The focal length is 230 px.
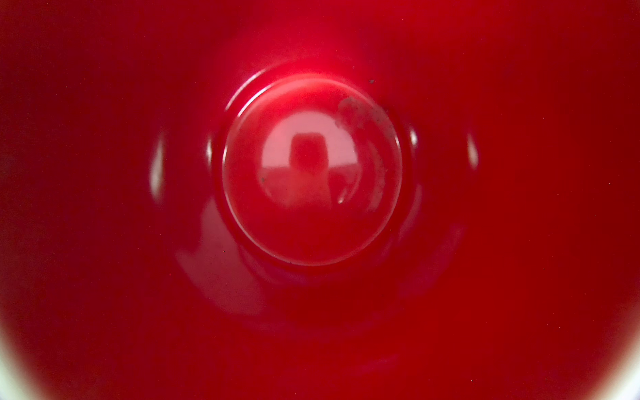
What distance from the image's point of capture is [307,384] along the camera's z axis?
74 millimetres

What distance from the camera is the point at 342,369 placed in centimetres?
7.7

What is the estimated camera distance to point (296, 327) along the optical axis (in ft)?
0.295

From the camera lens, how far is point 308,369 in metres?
0.077

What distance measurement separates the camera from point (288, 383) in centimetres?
6.1
